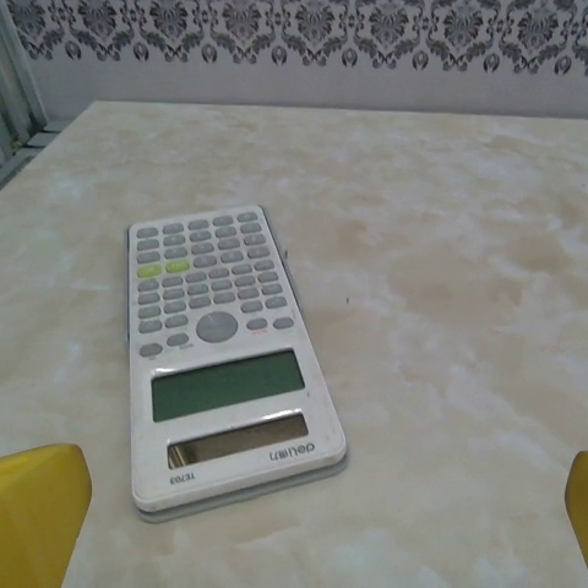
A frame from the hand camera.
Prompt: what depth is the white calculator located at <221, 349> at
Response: 20.8 cm

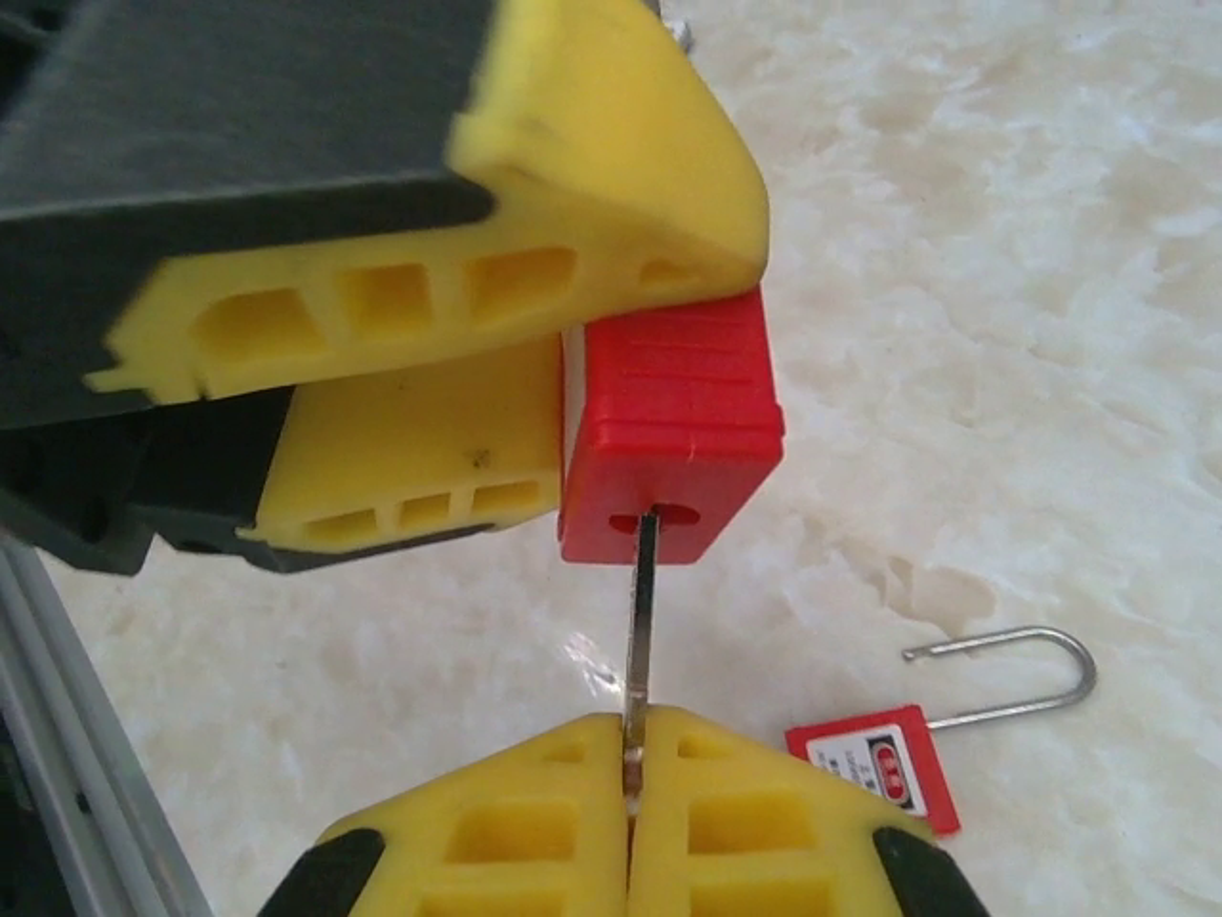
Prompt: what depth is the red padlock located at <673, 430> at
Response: 7.5 cm

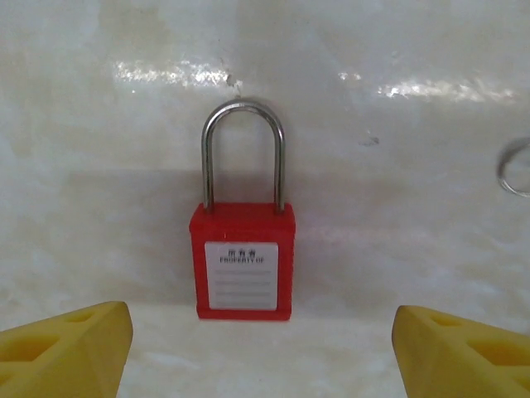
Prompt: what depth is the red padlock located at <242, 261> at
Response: 12.2 cm

